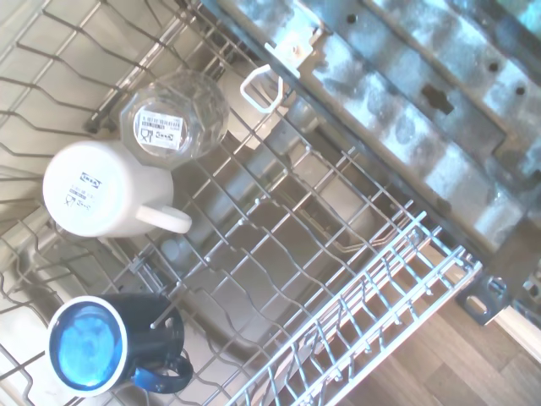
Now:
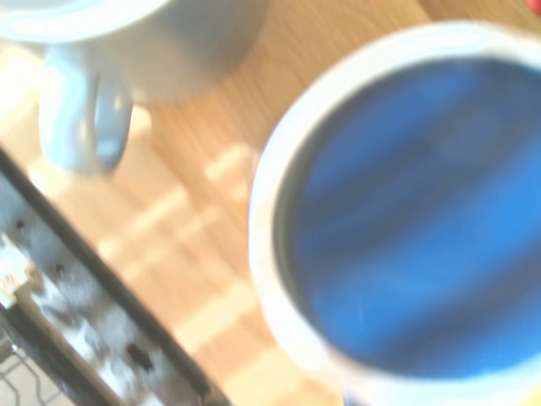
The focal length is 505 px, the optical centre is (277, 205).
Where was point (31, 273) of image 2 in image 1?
[315, 41]
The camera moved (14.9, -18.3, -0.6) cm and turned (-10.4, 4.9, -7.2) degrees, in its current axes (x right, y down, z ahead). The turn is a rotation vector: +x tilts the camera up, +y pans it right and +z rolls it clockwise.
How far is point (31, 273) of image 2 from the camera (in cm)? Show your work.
In image 1: (315, 41)
Lens distortion: small
With the camera's turn undone = (315, 41) rotated by (10.4, -4.9, 7.2) degrees = (301, -63)
Shift in y = -63 - 273 = -336 px
Pixels from centre = -63 - 205 = -268 px
Depth = (focal length × move down - pixels from centre × move ahead) / shift = (505 × (-18.3) - (-268) × (-0.6)) / (-336) = (-9241.5 - 160.8) / (-336) = -9402.3 / (-336) = 28.0 cm
